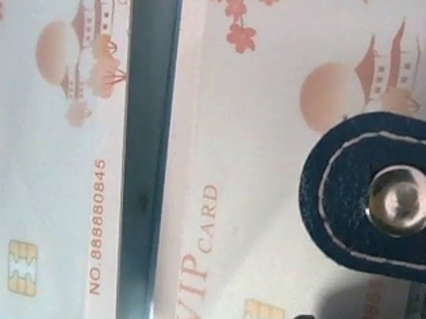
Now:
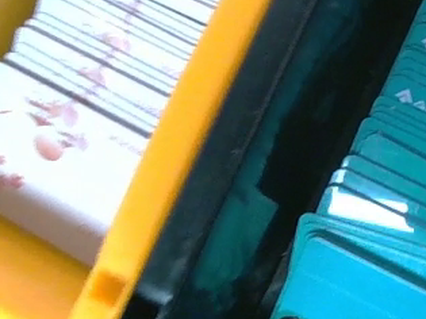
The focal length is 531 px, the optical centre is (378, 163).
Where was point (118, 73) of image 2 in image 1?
out of view
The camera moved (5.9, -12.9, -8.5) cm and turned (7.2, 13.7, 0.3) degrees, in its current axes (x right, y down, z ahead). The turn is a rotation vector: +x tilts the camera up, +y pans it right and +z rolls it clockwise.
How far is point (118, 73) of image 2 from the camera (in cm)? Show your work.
Match in image 1: out of view, so can't triangulate
Depth: about 17.9 cm
